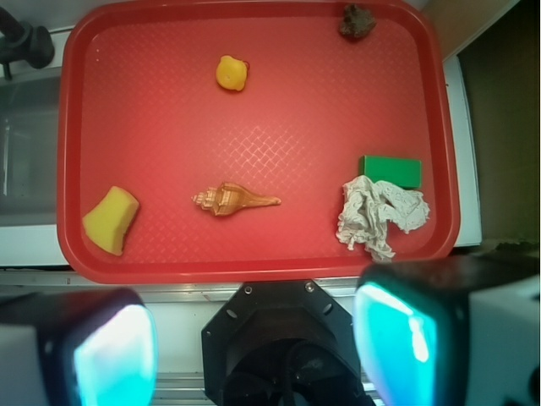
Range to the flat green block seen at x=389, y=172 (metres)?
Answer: 0.28 metres.
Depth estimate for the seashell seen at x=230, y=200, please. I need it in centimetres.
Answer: 27 centimetres.
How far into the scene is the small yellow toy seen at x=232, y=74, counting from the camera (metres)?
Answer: 0.28 metres.
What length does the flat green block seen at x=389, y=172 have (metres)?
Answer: 0.07 metres.
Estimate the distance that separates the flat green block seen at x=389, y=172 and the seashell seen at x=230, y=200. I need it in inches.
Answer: 6 inches.
